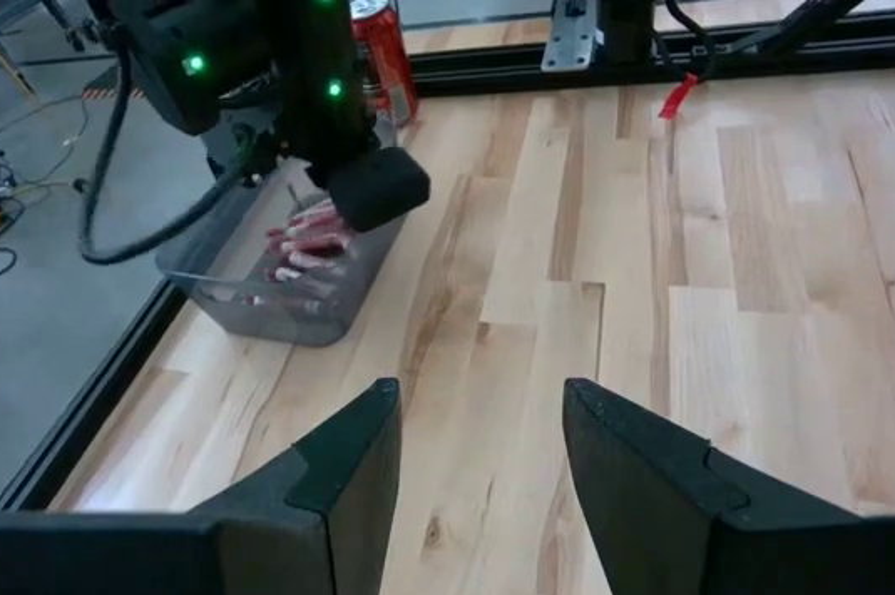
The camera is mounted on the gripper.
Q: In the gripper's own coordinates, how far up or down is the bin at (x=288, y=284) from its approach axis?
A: down: 0.055 m
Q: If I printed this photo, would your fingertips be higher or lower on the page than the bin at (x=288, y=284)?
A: lower
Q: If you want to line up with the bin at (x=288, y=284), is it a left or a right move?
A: left
